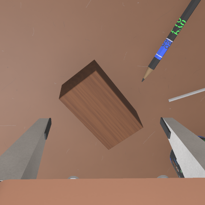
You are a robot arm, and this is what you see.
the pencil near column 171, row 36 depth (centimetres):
26.0
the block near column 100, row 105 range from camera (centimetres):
25.6
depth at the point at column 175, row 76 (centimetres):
29.2
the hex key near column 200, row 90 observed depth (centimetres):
30.1
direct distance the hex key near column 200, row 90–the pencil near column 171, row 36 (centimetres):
8.8
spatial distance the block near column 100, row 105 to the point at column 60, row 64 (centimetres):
7.2
